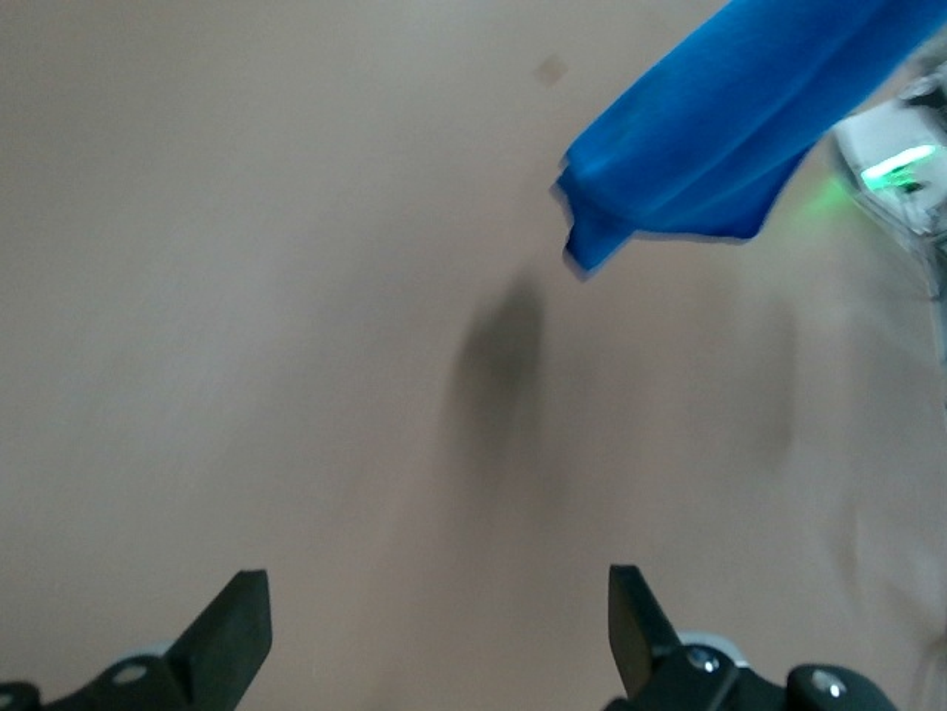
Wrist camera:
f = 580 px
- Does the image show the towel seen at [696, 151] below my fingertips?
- no
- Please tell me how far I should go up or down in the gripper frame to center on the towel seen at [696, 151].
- up: 6.5 inches
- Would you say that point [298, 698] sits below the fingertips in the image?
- yes
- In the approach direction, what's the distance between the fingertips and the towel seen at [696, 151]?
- 6.7 inches
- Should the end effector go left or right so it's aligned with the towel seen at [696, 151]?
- right
